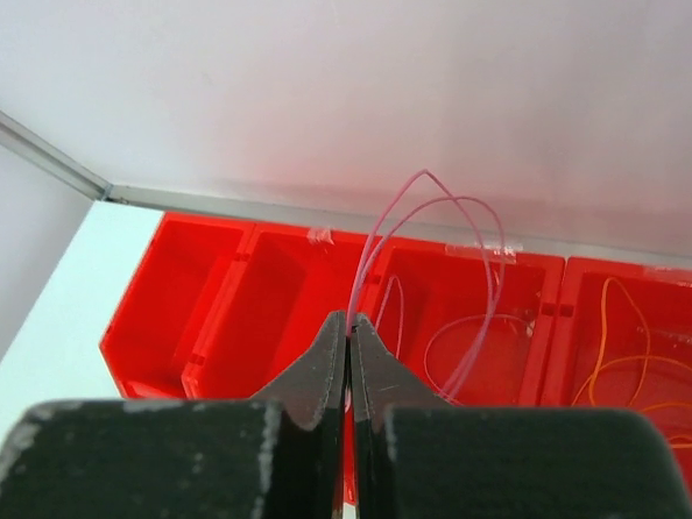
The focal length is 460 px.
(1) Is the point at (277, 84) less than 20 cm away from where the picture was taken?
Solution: nope
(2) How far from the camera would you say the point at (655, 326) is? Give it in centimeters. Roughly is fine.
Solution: 28 cm.
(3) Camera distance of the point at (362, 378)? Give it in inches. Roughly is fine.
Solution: It's roughly 4 in from the lens.
